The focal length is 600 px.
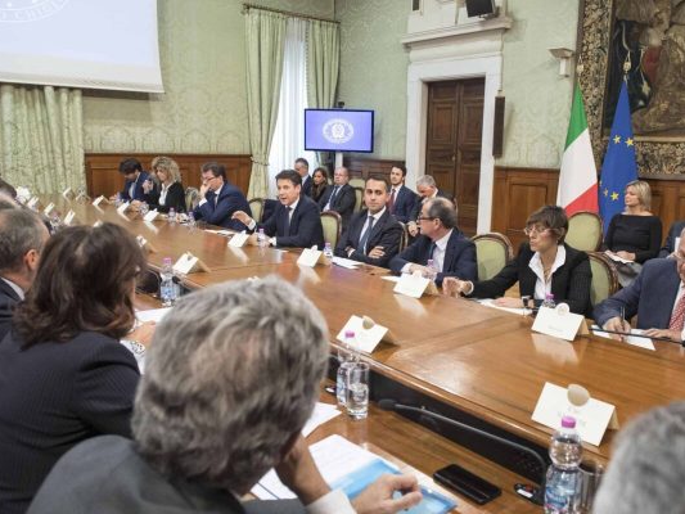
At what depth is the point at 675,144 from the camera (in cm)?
563

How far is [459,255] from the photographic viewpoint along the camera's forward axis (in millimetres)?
3493

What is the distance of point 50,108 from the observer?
724cm

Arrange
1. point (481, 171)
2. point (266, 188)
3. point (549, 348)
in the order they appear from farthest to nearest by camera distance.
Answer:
point (266, 188) > point (481, 171) > point (549, 348)

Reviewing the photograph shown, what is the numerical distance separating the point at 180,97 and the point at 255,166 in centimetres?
142

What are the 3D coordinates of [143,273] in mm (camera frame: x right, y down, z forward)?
(-500, 40, 1532)

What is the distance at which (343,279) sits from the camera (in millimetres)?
3065

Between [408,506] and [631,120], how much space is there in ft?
19.0

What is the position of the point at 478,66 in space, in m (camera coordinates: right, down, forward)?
(1.60, -2.24, 7.08)

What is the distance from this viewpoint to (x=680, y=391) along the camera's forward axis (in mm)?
1643

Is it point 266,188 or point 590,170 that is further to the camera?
point 266,188

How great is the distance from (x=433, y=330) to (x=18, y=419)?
4.58 ft

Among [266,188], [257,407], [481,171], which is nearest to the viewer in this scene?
[257,407]

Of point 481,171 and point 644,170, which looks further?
point 481,171

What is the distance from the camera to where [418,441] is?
1.54m

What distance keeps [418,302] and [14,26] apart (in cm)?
636

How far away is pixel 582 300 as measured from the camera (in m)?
2.91

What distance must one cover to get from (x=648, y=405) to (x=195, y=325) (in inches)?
50.1

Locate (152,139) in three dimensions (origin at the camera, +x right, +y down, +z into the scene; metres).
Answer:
(-2.54, -1.57, 8.15)

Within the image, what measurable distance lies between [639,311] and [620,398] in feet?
4.07

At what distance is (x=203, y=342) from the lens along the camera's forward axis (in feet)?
2.47

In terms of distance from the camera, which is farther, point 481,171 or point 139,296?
point 481,171

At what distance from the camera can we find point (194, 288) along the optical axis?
2.86 metres
